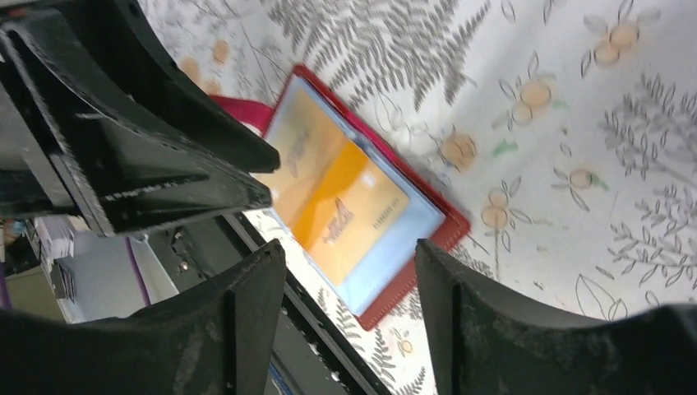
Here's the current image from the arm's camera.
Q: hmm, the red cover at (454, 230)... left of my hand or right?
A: Right, I think.
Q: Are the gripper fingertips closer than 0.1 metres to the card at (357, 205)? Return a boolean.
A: true
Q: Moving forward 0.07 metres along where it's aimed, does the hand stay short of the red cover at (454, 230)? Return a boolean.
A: false
